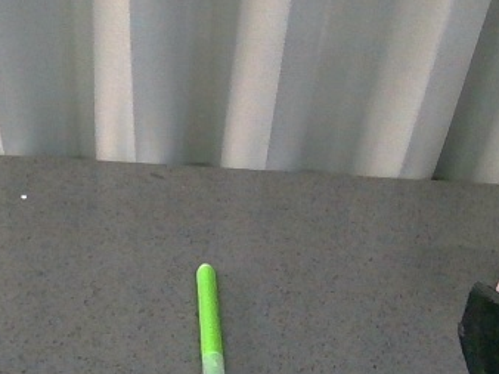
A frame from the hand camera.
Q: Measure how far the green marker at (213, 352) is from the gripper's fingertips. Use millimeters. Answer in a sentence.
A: The gap from the gripper tips to the green marker at (213, 352) is around 341 millimeters.
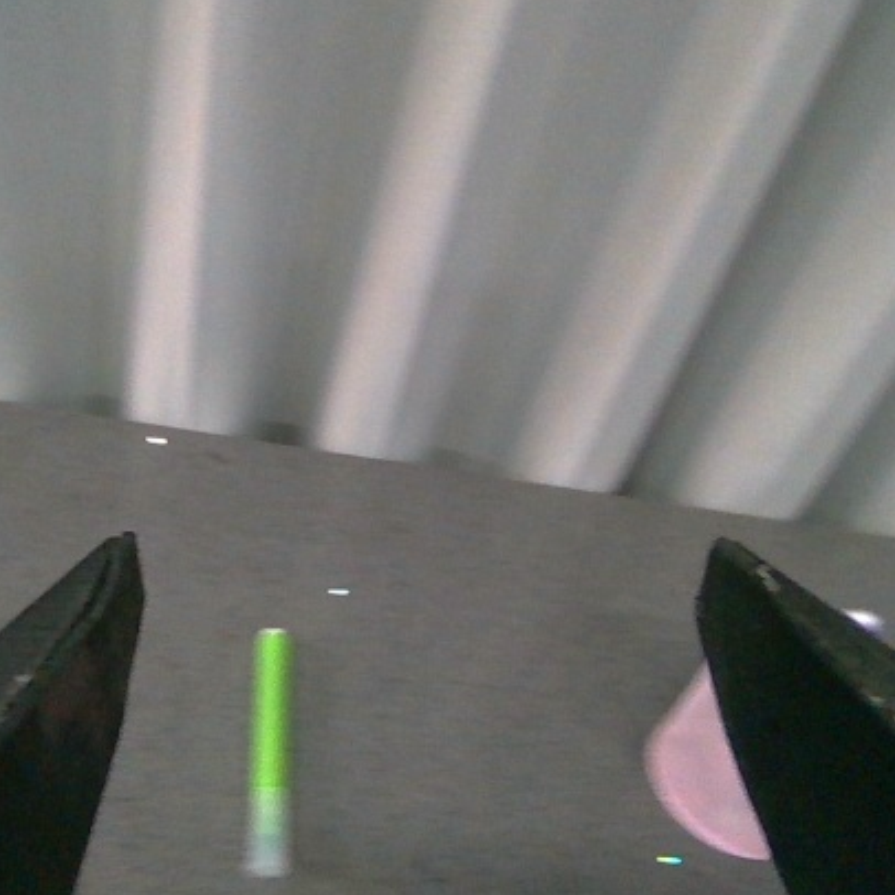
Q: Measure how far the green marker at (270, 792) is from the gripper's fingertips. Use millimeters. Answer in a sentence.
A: The gap from the gripper tips to the green marker at (270, 792) is around 369 millimeters.
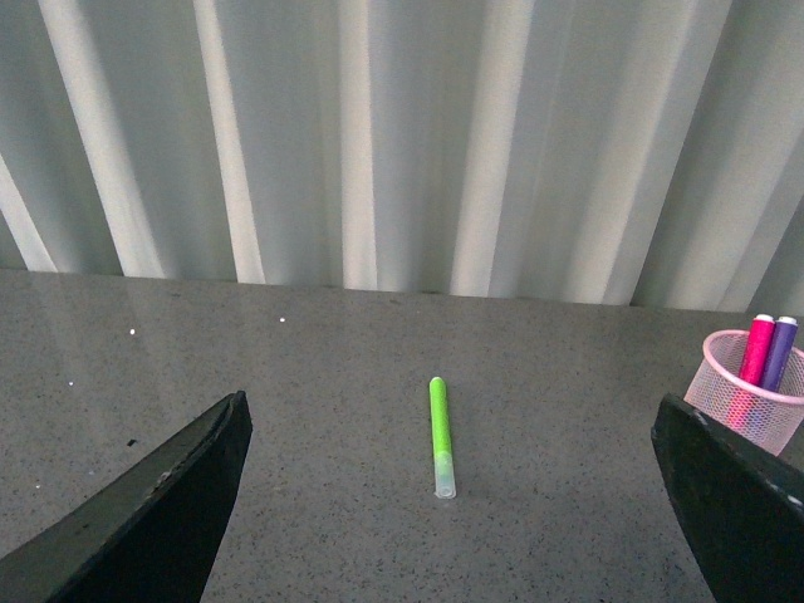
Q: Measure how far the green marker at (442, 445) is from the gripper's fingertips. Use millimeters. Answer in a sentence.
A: The gap from the gripper tips to the green marker at (442, 445) is around 346 millimeters.
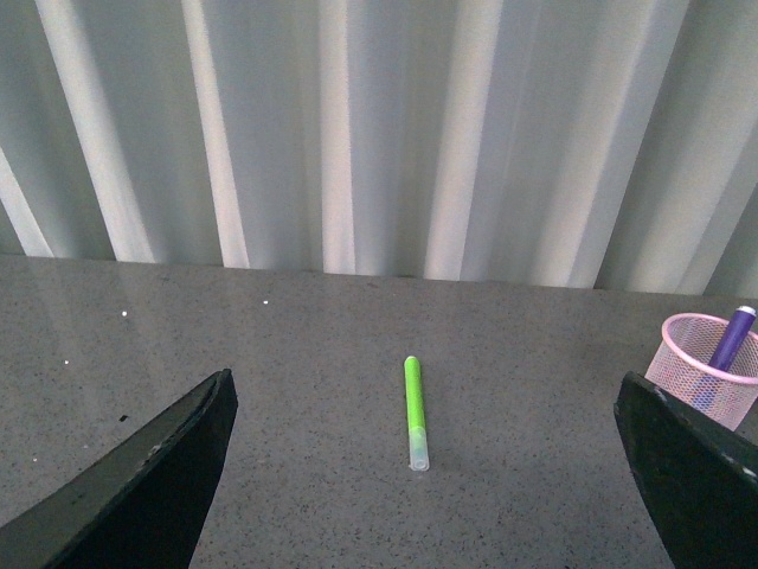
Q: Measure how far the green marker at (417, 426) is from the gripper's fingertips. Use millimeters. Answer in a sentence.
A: The gap from the gripper tips to the green marker at (417, 426) is around 341 millimeters.
